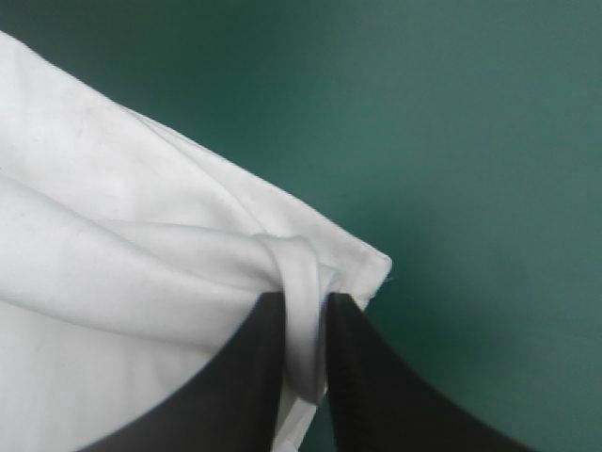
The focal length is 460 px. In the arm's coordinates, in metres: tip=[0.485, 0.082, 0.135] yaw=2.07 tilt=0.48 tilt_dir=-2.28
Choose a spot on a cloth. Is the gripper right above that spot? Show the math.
Cloth: pixel (143, 244)
Where the gripper would land: (304, 326)
Gap right in the image: about -0.061 m
Gap up in the image: about 0.021 m
Image right, in the arm's axes = (cos(yaw), sin(yaw)) = (cos(2.07), sin(2.07)) = (-0.479, 0.878)
Image up, in the arm's axes = (-sin(yaw), cos(yaw)) = (-0.878, -0.479)
Move = gap right * image right + gap up * image up = -0.061 * (-0.479, 0.878) + 0.021 * (-0.878, -0.479) = (0.011, -0.064) m
Goal = tip + move = (0.485, 0.082) + (0.011, -0.064) = (0.496, 0.018) m
Length of the move = sqrt(0.011^2 + (-0.064)^2) = 0.065 m
Lined up (within 0.02 m)? 0.065 >= 0.02, so no
